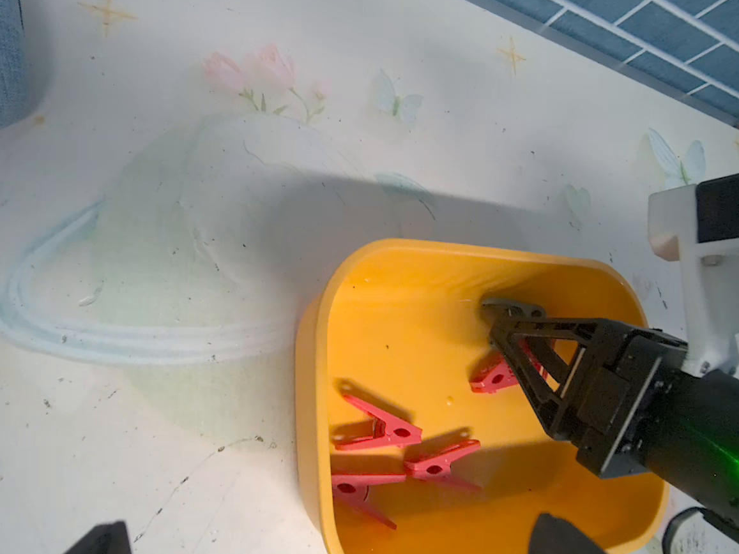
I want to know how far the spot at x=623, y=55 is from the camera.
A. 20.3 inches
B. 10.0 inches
A. 20.3 inches
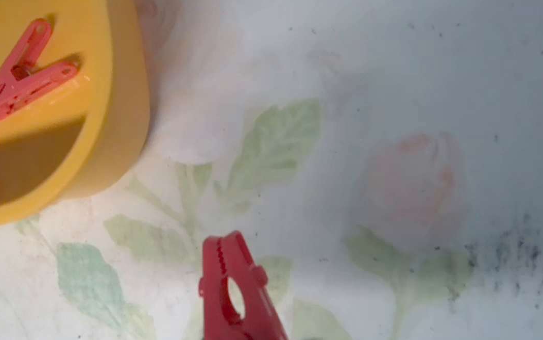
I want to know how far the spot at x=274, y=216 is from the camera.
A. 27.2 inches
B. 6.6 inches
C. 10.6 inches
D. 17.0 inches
B. 6.6 inches
